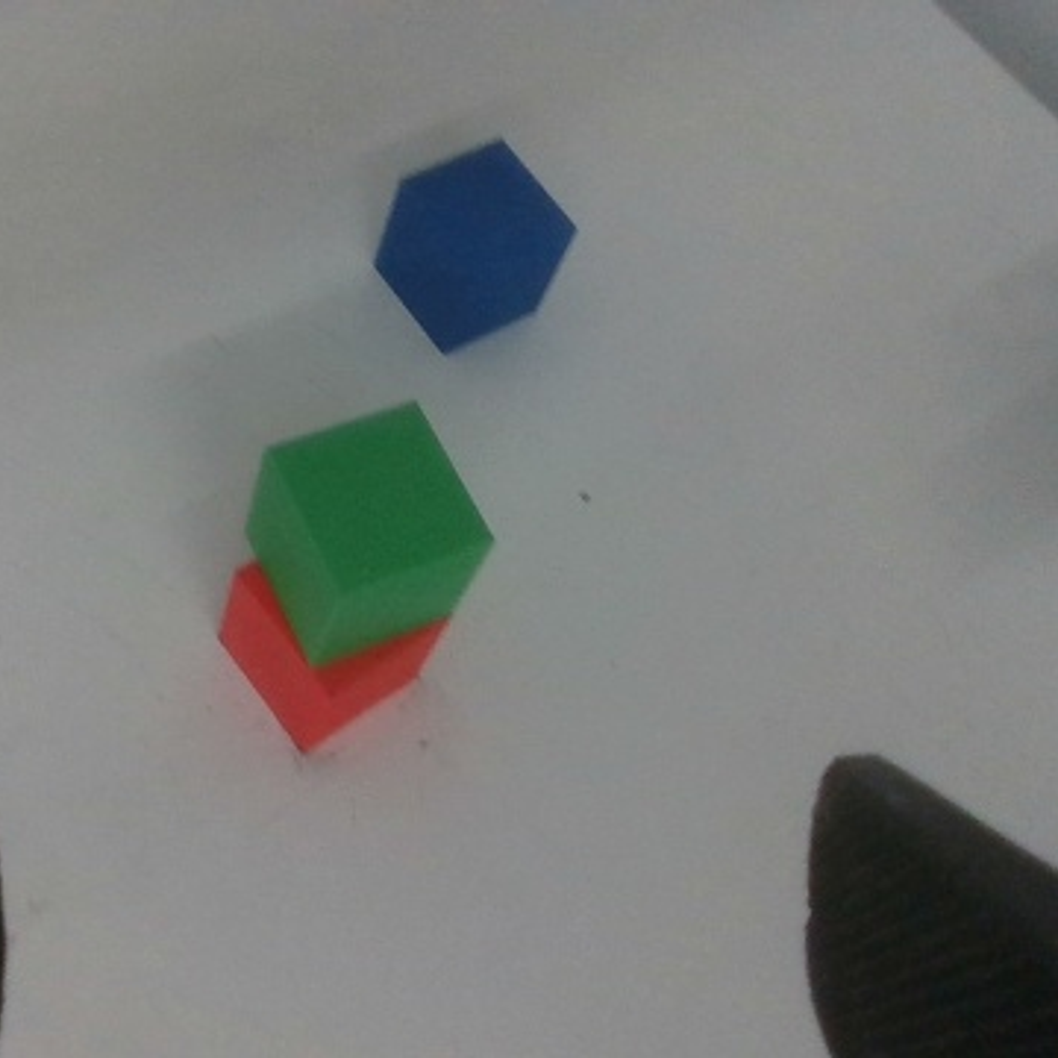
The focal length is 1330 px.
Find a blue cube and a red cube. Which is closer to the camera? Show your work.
Blue cube: pixel (474, 242), depth ≈ 51.1 cm
Red cube: pixel (304, 674), depth ≈ 41.5 cm
Compare the depths: 41.5 < 51.1
Closer: red cube
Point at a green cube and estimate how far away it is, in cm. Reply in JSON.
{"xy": [362, 524], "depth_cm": 37.0}
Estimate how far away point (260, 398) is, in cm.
52.7
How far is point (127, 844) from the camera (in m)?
0.425
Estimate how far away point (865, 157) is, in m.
0.644
